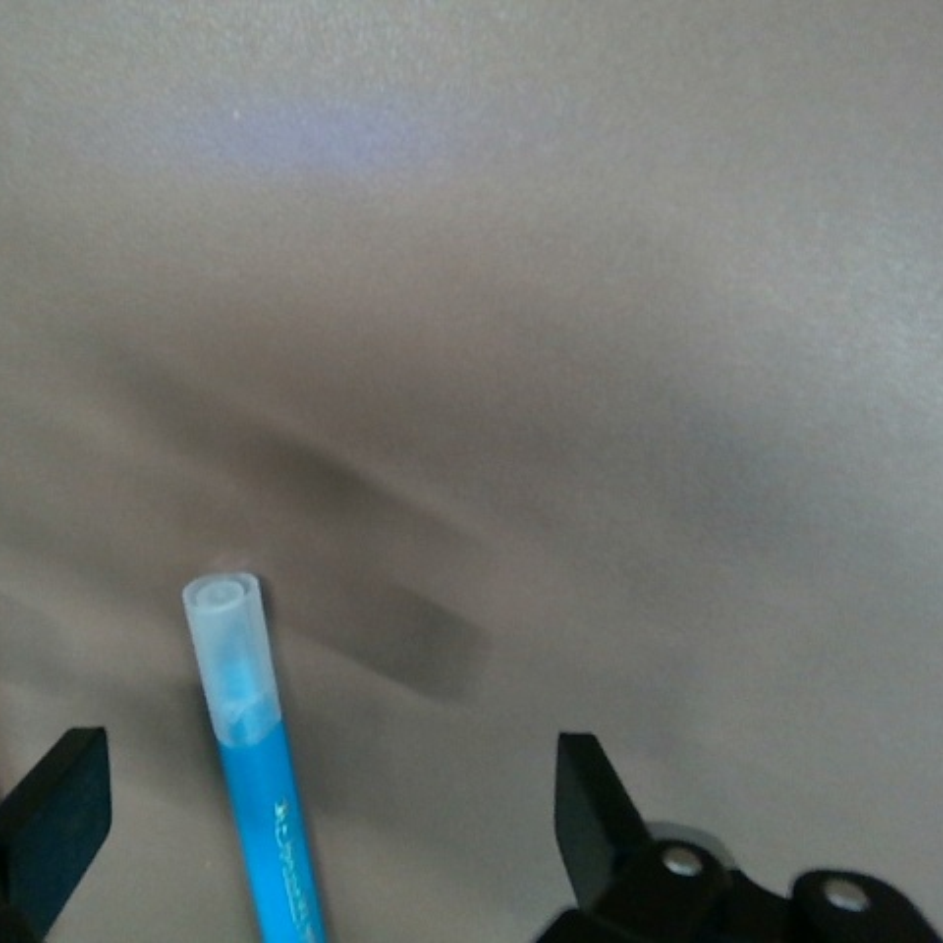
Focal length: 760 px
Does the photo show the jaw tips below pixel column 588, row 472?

Yes.

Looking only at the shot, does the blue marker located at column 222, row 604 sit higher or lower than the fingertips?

Higher.

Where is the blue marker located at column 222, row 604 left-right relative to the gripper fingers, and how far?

Left: 0.9 inches.

